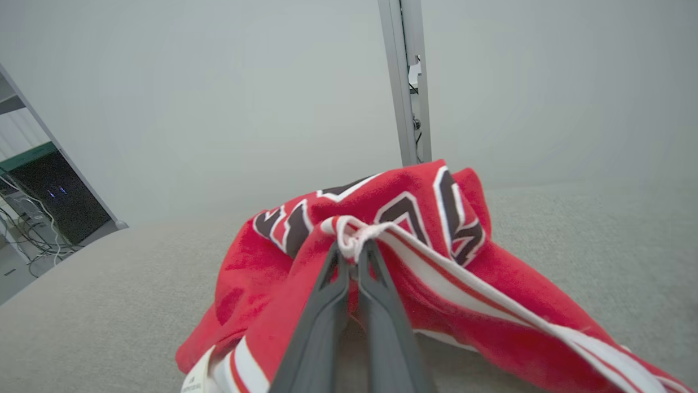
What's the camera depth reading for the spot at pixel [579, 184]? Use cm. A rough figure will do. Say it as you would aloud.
Thirty-two centimetres.
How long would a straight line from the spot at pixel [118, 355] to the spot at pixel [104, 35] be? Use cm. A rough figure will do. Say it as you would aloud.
Seventy centimetres.
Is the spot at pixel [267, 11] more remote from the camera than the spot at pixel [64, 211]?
No.
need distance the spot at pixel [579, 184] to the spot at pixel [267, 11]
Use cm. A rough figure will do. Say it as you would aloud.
Fifty-seven centimetres.
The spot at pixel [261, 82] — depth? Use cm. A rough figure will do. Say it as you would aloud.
Sixty centimetres.
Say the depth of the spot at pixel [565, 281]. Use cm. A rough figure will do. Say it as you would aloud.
Twenty centimetres.
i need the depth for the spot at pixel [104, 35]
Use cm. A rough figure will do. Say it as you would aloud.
Sixty-one centimetres.
